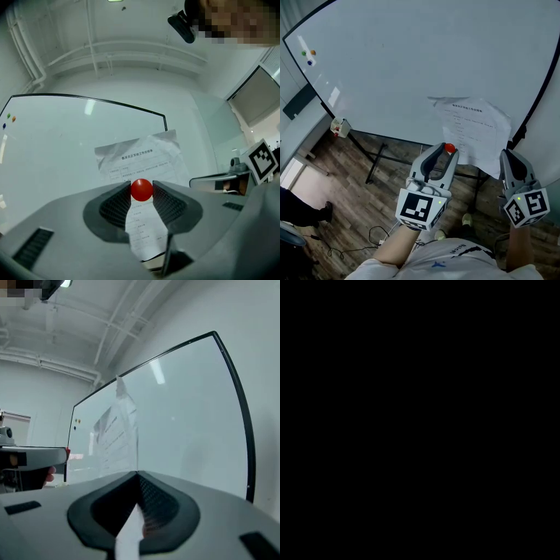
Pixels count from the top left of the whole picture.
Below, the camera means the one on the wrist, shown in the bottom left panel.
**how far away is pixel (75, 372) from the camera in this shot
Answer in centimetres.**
214 centimetres

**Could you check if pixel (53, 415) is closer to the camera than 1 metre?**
no

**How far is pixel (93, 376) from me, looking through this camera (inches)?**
94 inches

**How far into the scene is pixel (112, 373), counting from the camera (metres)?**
2.74 metres

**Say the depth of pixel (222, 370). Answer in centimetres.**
26 centimetres

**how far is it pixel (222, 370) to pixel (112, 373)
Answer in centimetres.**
288 centimetres

